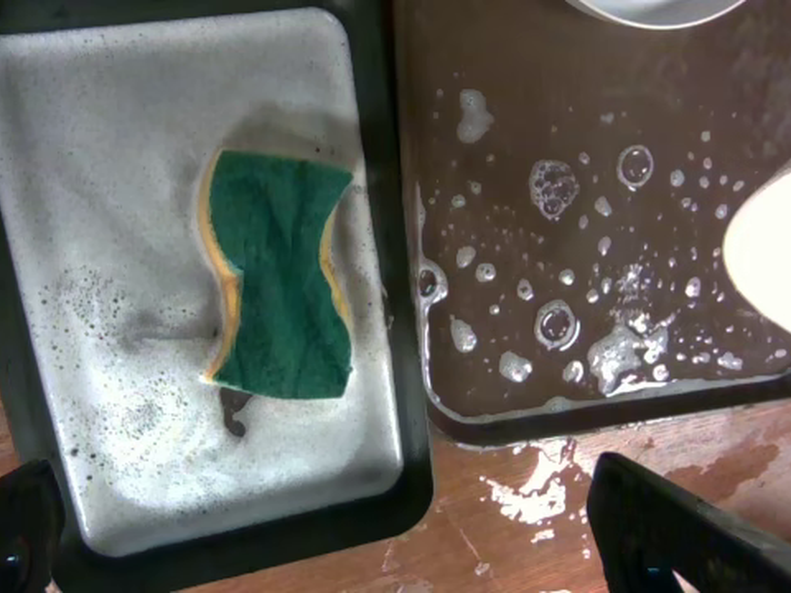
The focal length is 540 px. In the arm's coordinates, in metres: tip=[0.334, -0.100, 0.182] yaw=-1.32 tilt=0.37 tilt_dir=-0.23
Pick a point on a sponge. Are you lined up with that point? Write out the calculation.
Sponge: pixel (279, 270)
Going straight down, the gripper lands at: (266, 319)
Error right in the picture ~ 0.006 m
Error up in the picture ~ 0.025 m
Picture right, in the arm's axes = (cos(yaw), sin(yaw)) = (cos(-1.32), sin(-1.32)) = (0.248, -0.969)
Picture up, in the arm's axes = (-sin(yaw), cos(yaw)) = (0.969, 0.248)
Move = error right * picture right + error up * picture up = 0.006 * (0.248, -0.969) + 0.025 * (0.969, 0.248) = (0.026, 0.000) m
Goal = tip + move = (0.334, -0.100) + (0.026, 0.000) = (0.360, -0.100) m
Length of the move = sqrt(0.026**2 + 0.000**2) = 0.026 m
Lined up (within 0.02 m)? 0.026 >= 0.02, so no
